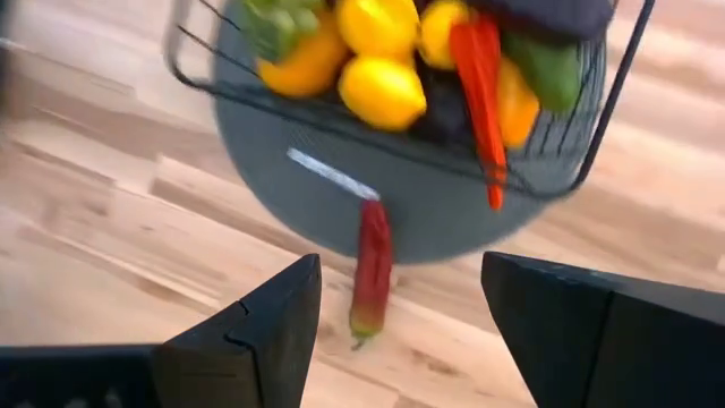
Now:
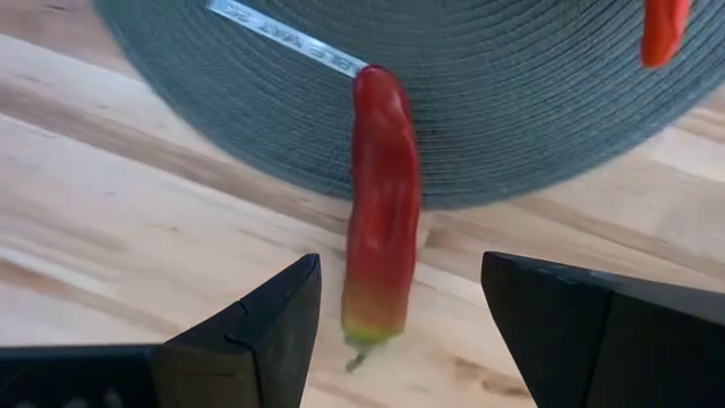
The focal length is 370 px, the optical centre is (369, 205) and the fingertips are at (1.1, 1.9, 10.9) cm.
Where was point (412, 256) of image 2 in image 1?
[387, 289]
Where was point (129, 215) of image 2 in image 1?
[232, 260]
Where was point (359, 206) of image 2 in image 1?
[361, 261]
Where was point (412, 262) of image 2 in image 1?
[387, 292]
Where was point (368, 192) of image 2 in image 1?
[366, 256]
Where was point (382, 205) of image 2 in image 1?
[373, 262]
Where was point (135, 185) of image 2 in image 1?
[237, 243]
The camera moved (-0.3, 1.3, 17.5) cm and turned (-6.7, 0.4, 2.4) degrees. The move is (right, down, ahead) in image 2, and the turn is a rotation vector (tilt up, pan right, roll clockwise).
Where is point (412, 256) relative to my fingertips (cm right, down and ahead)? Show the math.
In image 1: (387, 289)
Lens distortion: small
Without the rotation = (387, 289) rotated by (6.7, -0.4, -2.4) degrees = (387, 244)
Parallax in x = 387 − 412 = -25 px
Pixels from centre = 387 − 369 = 18 px
Depth = (focal length × move right − pixels from centre × move ahead) ÷ parallax = (370 × (-0.3) − 18 × 17.5) ÷ (-25) = (-111 − 315) ÷ (-25) = -426 ÷ (-25) = 17.0 cm
Right of the camera = (x − centre x) × depth ÷ focal length = (412 − 369) × 17.0 ÷ 370 = 2.0 cm
Down from the camera = (y − centre y) × depth ÷ focal length = (256 − 205) × 17.0 ÷ 370 = 2.3 cm
From the fingertips = (right, down, depth) − fingertips = (2.0, 2.3, 17.0) − (1.1, 1.9, 10.9) = (0.9, 0.4, 6.1) cm
Between the fingers? no
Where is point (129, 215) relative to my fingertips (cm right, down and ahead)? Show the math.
In image 1: (232, 260)
Lens distortion: small
Without the rotation = (232, 260) rotated by (6.7, -0.4, -2.4) degrees = (232, 222)
Parallax in x = 232 − 129 = 103 px
Pixels from centre = 232 − 369 = -137 px
Depth = (focal length × move right − pixels from centre × move ahead) ÷ parallax = (370 × (-0.3) − (-137) × 17.5) ÷ 103 = (-111 − (-2397.5)) ÷ 103 = 2286.5 ÷ 103 = 22.2 cm
Right of the camera ≈ -14.6 cm
Down from the camera ≈ 0.6 cm
From the fingertips = (right, down, depth) − fingertips = (-14.6, 0.6, 22.2) − (1.1, 1.9, 10.9) = (-15.7, -1.3, 11.3) cm
Between the fingers? no
